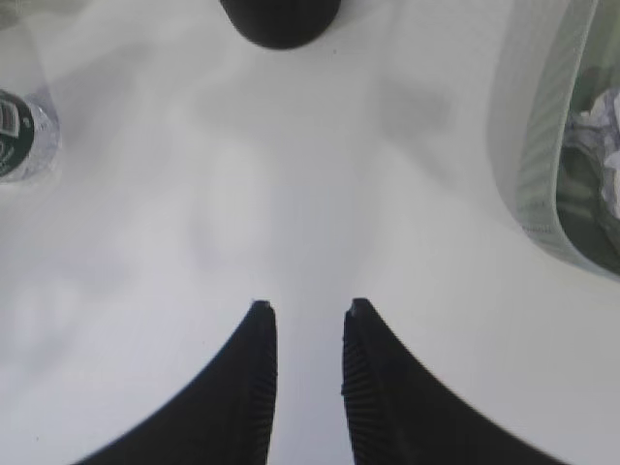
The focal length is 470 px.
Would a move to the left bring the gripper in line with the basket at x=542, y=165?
no

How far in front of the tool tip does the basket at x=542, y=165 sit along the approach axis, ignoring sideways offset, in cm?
roughly 11.2 cm

